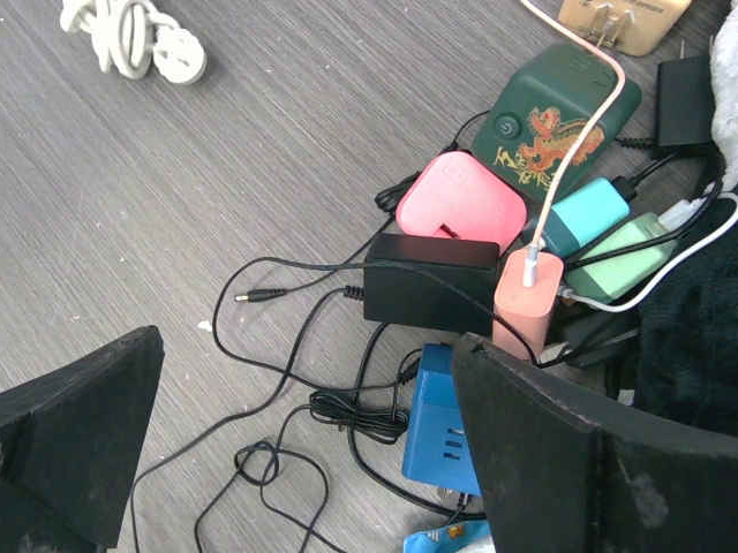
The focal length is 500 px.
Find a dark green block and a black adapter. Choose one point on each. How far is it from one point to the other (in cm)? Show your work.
Dark green block: at (563, 83), depth ≈ 23.5 cm
Black adapter: at (685, 95), depth ≈ 26.3 cm
Offset across the image ≈ 8.0 cm
Depth offset = 26.3 − 23.5 = 2.8 cm
Distance = √(offset across the image² + depth offset²) = √(8.0² + 2.8²) = 8.5 cm
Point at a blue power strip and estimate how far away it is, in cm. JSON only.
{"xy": [437, 463], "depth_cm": 24.6}
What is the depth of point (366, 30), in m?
0.336
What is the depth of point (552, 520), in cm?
8.8
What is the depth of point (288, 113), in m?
0.345
